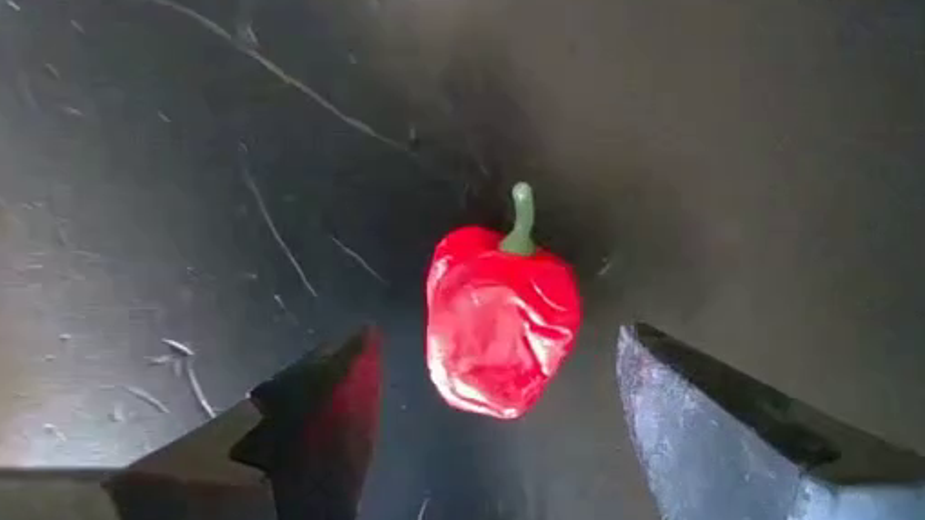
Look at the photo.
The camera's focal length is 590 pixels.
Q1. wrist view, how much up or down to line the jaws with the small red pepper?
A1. 0.5 in up

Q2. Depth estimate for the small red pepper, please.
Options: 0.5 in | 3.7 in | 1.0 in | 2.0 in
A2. 3.7 in

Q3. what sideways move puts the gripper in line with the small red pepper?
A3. 0.1 in to the left

